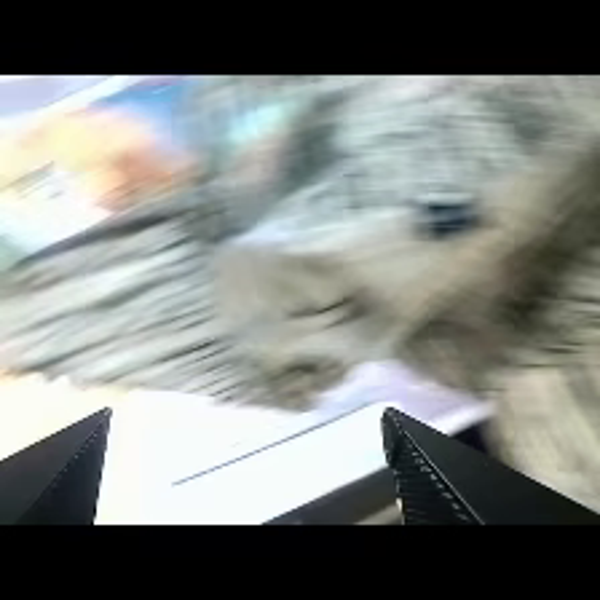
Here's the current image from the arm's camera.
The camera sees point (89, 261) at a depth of 0.44m.
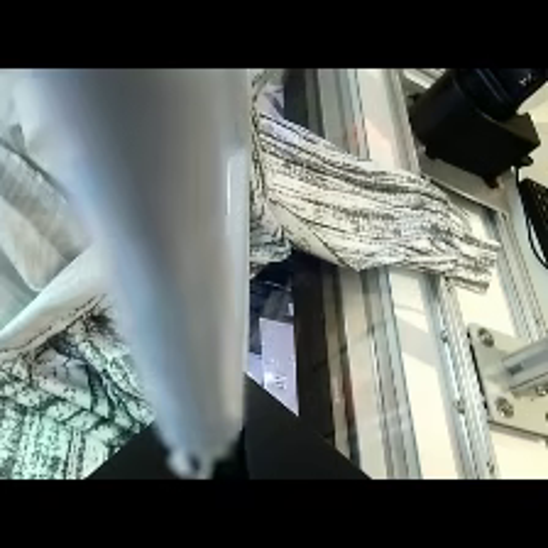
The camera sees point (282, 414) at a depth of 0.13m.
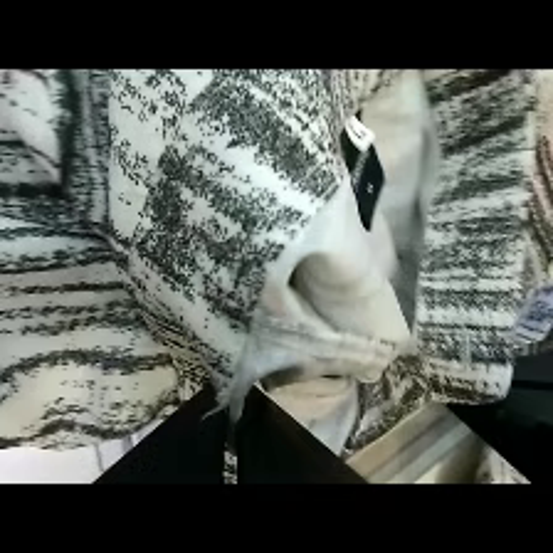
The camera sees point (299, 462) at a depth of 0.11m.
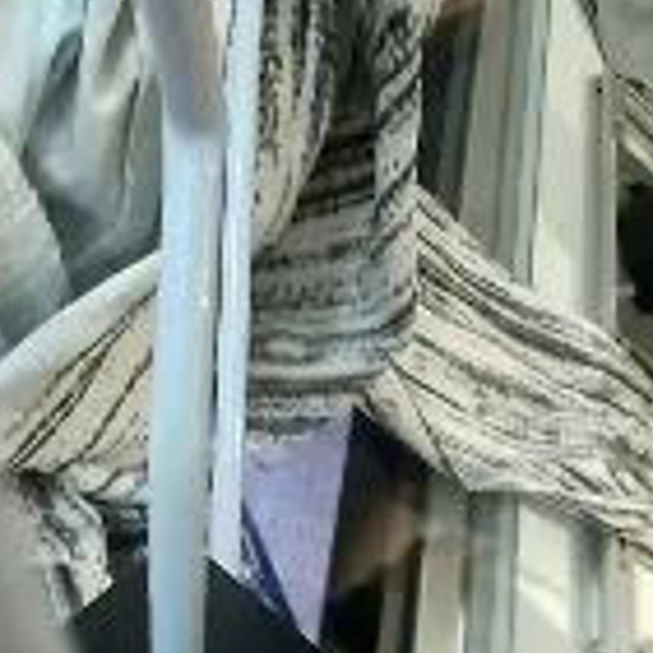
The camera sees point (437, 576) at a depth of 0.48m.
